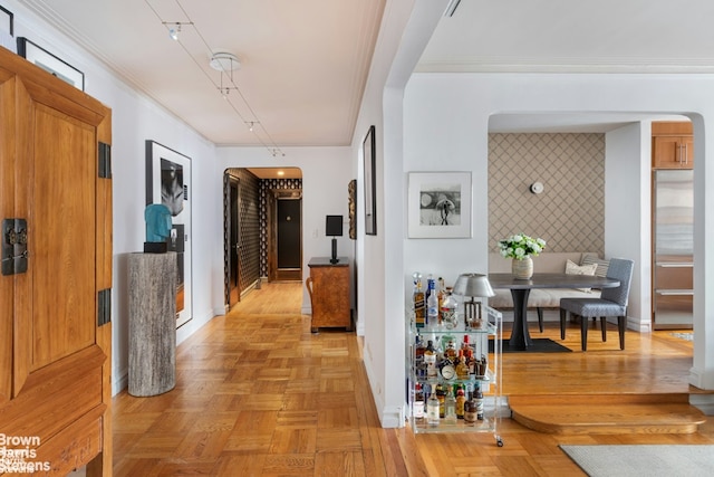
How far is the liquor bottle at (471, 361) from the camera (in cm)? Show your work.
Opposite edges: (468, 348), (473, 374)
Real size ≈ 17.0 cm
Size in the image = √((473 − 468)² + (374 − 348)²) = 26 px
Focal length ≈ 430 px
Depth = focal length × real size ÷ size in the image = 430 × 17.0 ÷ 26 = 281.2 cm
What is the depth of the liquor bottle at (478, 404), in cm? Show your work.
Opposite edges: (477, 383), (479, 420)
Real size ≈ 24.5 cm
Size in the image = √((479 − 477)² + (420 − 383)²) = 37 px
Depth = focal length × real size ÷ size in the image = 430 × 24.5 ÷ 37 = 284.7 cm
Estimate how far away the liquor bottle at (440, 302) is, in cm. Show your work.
Opposite edges: (441, 276), (441, 323)
Real size ≈ 32.8 cm
Size in the image = 323 − 276 = 47 px
Depth = focal length × real size ÷ size in the image = 430 × 32.8 ÷ 47 = 300.1 cm
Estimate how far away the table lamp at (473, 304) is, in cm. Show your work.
Opposite edges: (473, 272), (473, 328)
Real size ≈ 36.4 cm
Size in the image = 328 − 272 = 56 px
Depth = focal length × real size ÷ size in the image = 430 × 36.4 ÷ 56 = 279.5 cm
